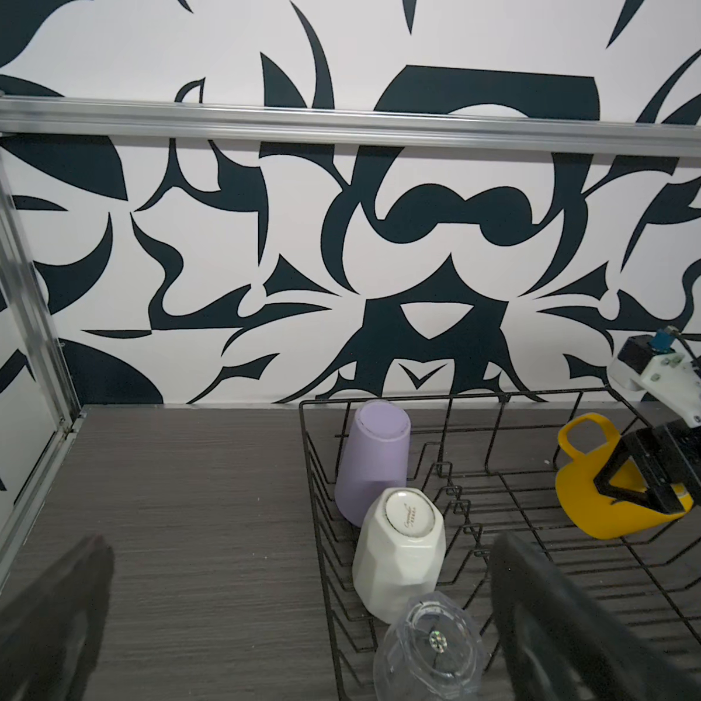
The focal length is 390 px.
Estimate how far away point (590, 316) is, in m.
0.65
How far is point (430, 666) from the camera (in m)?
0.29
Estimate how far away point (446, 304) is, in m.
0.62
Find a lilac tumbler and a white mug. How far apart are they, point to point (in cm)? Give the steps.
Lilac tumbler: at (373, 458), depth ≈ 41.6 cm
White mug: at (401, 546), depth ≈ 33.3 cm
Gap across the image ≈ 4.7 cm
Depth gap = 41.6 − 33.3 = 8.3 cm
Total distance = √(gap across the image² + depth gap²) = √(4.7² + 8.3²) = 9.5 cm
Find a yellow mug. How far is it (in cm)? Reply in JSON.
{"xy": [607, 517], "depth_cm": 40.7}
